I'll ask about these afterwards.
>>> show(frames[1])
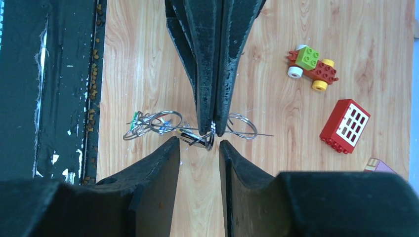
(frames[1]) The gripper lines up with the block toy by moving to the right.
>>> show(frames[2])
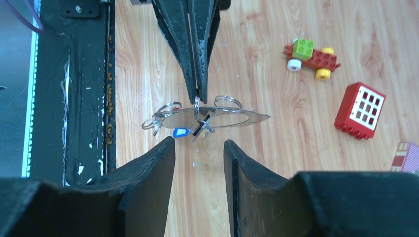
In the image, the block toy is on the right.
